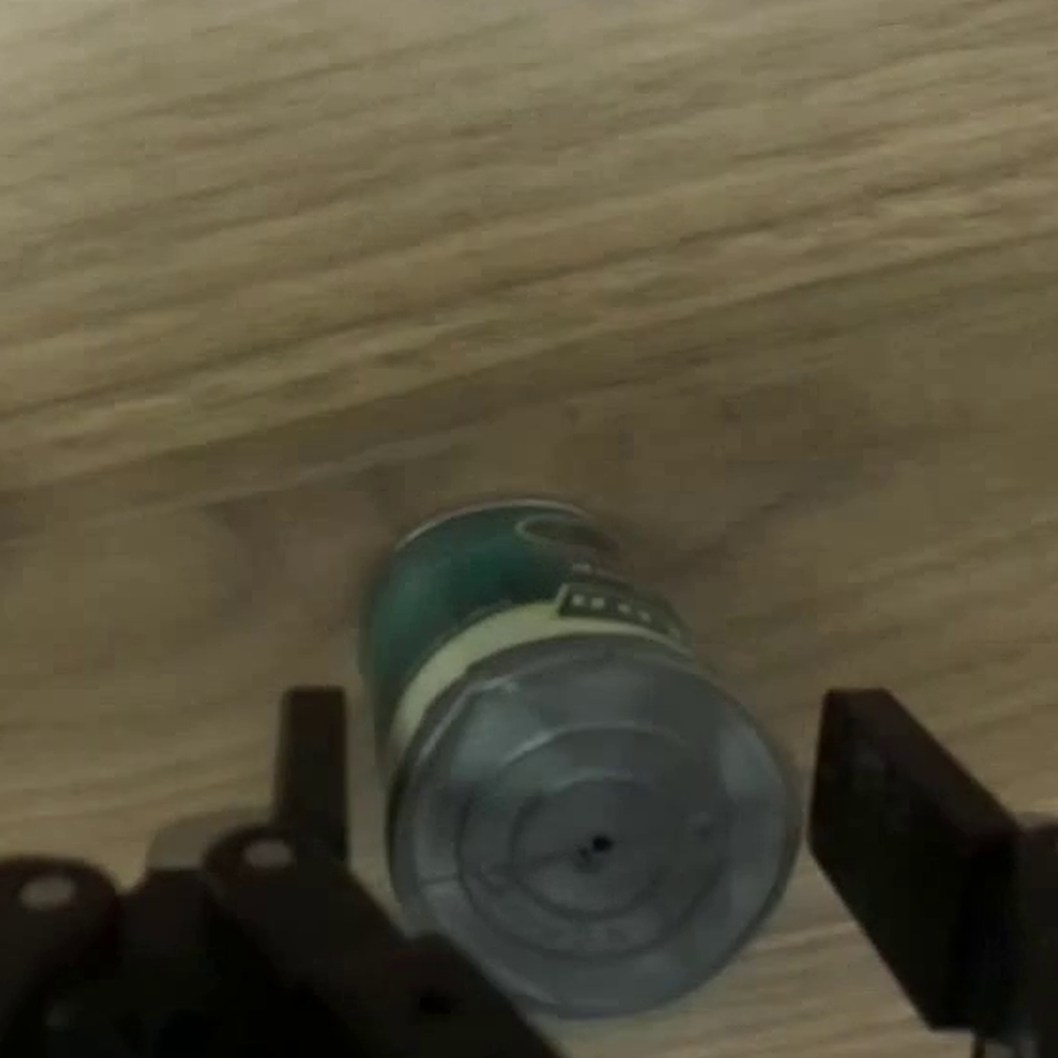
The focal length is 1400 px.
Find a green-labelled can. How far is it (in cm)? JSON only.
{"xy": [596, 812], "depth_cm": 14.9}
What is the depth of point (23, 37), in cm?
18.3
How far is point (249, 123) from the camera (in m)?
0.19
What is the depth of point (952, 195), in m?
0.19
